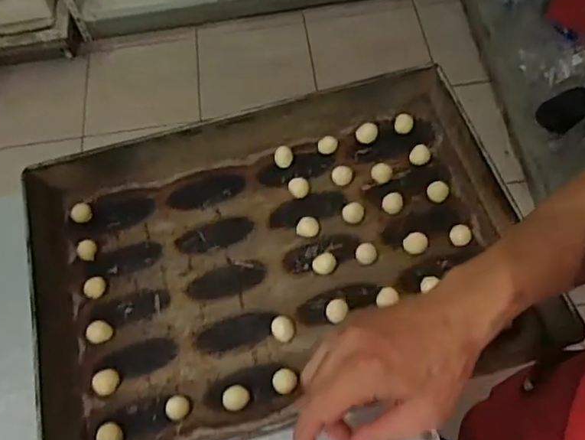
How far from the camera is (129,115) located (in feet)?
6.04

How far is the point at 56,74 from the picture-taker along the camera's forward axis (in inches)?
72.80

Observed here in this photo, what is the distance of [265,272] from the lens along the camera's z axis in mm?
616

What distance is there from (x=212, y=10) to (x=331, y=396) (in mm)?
1833

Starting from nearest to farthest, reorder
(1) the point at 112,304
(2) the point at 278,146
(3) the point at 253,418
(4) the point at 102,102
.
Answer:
(3) the point at 253,418 → (1) the point at 112,304 → (2) the point at 278,146 → (4) the point at 102,102

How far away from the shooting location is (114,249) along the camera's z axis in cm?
64.0

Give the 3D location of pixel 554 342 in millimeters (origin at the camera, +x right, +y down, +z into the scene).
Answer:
(244, 115, 517)

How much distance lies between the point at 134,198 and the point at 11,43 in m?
1.56

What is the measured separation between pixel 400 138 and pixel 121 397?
441 mm

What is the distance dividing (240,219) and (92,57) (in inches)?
58.71

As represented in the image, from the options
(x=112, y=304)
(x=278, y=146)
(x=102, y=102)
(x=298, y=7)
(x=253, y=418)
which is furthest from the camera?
(x=298, y=7)

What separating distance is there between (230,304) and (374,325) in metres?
0.25

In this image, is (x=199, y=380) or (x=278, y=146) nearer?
(x=199, y=380)

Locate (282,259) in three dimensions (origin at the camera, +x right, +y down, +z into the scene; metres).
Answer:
(-0.011, 0.046, 0.622)

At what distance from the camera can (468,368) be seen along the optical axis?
14.69 inches

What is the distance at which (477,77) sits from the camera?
1908mm

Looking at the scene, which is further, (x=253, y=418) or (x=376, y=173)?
(x=376, y=173)

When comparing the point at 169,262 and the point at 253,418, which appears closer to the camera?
the point at 253,418

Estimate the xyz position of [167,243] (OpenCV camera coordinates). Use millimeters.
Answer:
(-146, 28, 640)

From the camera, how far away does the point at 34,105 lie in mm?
1812

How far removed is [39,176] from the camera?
630 mm

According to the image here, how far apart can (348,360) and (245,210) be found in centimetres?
31.5

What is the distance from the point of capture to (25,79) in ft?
6.12
